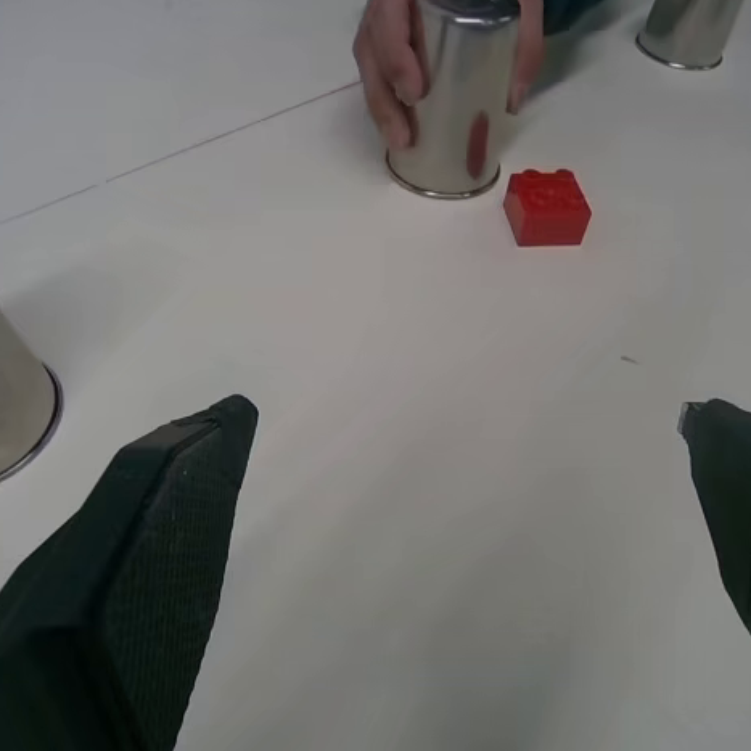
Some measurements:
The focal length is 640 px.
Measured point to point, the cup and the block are 6.9 centimetres apart.
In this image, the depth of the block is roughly 29.1 centimetres.
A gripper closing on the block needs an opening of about 4.0 centimetres.
